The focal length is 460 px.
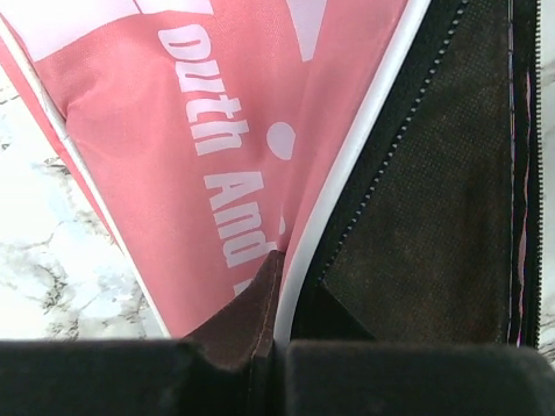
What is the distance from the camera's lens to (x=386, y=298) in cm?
16.9

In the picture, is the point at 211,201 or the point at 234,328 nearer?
the point at 234,328

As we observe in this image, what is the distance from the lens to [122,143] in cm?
15.3

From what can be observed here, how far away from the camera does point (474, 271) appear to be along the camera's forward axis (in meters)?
0.167

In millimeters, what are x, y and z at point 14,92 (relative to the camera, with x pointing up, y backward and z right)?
(37, -149, -83)

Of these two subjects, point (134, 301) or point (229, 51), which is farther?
point (134, 301)

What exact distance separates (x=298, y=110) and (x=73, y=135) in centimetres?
7.3

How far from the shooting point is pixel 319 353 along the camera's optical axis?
34 millimetres

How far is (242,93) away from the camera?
0.496 ft

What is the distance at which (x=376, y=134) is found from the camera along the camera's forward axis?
0.316 ft

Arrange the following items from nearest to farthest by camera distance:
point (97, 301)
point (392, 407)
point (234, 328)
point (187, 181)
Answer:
point (392, 407), point (234, 328), point (187, 181), point (97, 301)

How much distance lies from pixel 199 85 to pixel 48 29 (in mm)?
46

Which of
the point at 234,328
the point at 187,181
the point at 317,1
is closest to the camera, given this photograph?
the point at 234,328

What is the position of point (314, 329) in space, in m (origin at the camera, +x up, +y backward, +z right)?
(-0.023, -0.085, 0.007)

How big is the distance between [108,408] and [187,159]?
0.131 metres

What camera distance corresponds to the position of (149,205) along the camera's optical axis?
162mm

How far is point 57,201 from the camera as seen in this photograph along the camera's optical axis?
165 mm

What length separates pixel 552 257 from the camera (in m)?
0.193

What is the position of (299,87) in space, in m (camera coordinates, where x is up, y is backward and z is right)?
(0.039, -0.149, 0.007)

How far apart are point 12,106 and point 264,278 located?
3.97 inches

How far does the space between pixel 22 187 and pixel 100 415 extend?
0.499 feet

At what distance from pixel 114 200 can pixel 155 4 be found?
6.6cm
